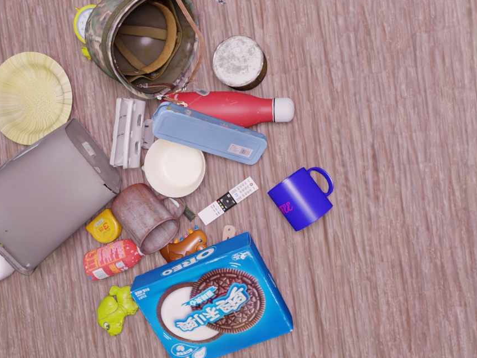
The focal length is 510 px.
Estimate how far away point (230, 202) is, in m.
0.960
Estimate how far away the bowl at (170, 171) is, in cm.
95.8
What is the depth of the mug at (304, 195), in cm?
90.3
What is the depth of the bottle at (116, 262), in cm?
99.7
